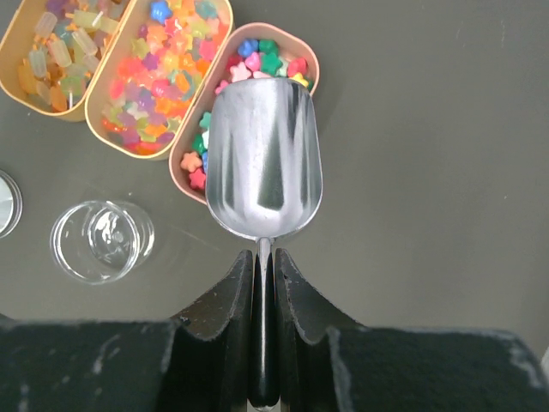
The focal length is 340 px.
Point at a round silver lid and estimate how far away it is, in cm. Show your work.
Location: (10, 193)
Edges: (11, 178), (11, 232)
Apparent span = 232 - 178 = 54 px
Real span ≈ 6.2 cm
Distance from the camera = focal length * real span / apparent span = 340 * 6.2 / 54 = 39.0 cm
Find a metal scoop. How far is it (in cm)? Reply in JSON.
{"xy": [263, 186], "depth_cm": 15.1}
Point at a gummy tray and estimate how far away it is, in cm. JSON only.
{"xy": [294, 47], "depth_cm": 34.5}
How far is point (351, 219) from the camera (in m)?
0.380
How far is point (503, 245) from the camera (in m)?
0.378
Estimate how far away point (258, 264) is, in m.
0.131
